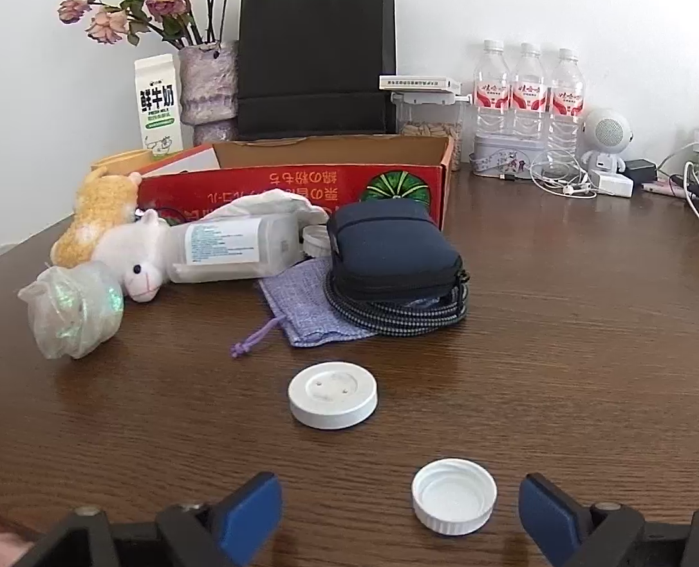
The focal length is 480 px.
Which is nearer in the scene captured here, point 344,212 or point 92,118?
point 344,212

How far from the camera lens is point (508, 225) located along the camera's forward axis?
0.465 m

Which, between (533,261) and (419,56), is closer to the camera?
(533,261)

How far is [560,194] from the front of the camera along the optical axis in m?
0.606

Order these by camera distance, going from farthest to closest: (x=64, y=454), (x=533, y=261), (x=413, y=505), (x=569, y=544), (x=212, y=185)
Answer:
(x=212, y=185)
(x=533, y=261)
(x=64, y=454)
(x=413, y=505)
(x=569, y=544)

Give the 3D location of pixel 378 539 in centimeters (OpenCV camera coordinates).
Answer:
(0.8, 8.7, 14.7)

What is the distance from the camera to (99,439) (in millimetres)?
201

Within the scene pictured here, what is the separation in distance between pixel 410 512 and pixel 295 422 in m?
0.071

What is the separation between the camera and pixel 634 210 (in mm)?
556

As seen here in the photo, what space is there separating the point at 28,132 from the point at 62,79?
0.191 metres

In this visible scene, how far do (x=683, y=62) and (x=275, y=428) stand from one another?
0.892 m

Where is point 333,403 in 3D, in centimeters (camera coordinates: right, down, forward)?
(-0.7, 5.2, 20.4)

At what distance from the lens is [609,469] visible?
16.5 centimetres

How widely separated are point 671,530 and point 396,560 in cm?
9.5

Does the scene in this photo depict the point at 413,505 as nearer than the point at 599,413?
Yes

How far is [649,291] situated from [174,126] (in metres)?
0.762

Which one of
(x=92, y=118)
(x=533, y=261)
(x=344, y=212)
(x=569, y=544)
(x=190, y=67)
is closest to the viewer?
(x=569, y=544)

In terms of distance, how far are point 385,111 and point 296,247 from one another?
0.453m

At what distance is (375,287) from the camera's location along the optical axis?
252 mm

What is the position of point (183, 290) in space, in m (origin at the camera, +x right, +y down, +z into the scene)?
(-0.126, 0.002, 0.349)

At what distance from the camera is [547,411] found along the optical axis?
0.204 meters

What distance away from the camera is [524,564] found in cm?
13.1

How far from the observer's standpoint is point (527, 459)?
0.176 meters
